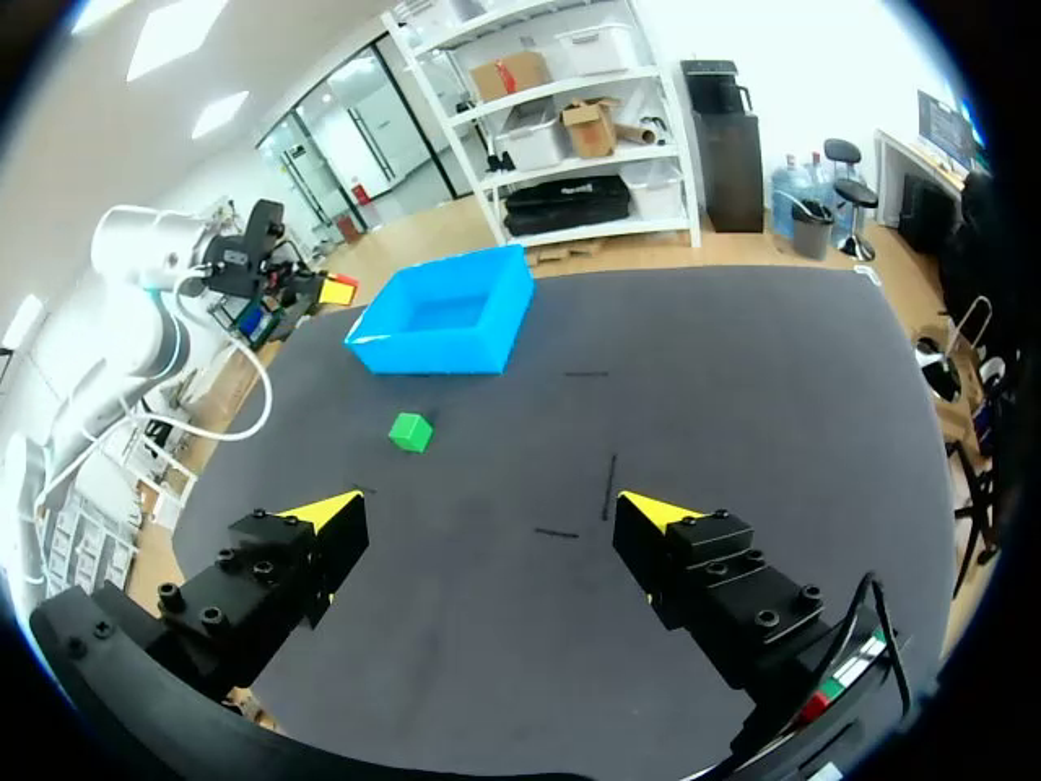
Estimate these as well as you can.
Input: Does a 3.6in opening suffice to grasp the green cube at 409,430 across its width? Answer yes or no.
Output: yes
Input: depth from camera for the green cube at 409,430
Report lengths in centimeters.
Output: about 35.0cm
